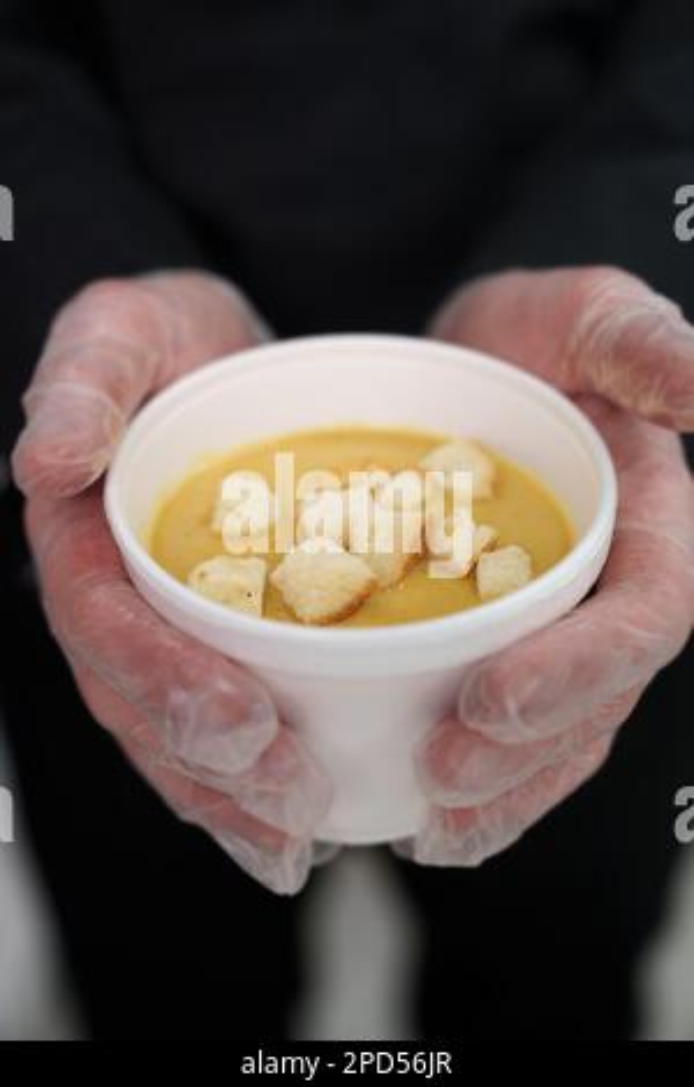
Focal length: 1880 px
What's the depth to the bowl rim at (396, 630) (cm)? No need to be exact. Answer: 38 cm
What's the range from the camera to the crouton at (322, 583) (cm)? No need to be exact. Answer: 40 cm
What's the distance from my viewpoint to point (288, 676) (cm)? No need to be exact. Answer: 39 cm
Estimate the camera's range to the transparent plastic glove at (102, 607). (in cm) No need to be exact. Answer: 41 cm
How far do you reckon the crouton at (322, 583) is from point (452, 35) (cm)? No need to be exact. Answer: 18 cm
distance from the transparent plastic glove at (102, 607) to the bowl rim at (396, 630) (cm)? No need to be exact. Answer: 7 cm
